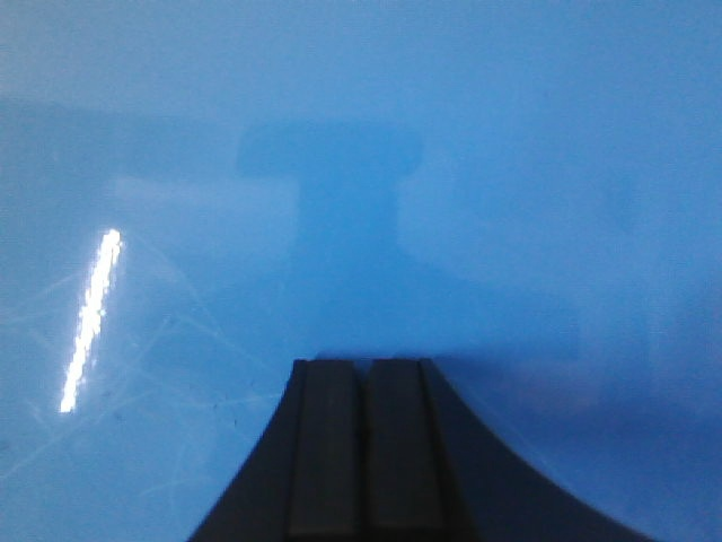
Input: camera to point (659,233) distance pls
A rough figure will do.
Output: 0.12 meters.
Input: Please report the distance between the lens and the blue door seen at (362,169). A rough figure will do.
Output: 0.12 meters.
Input: Please tell me the depth of point (605,67) as seen from the camera. A rough figure will do.
Output: 0.12 meters.
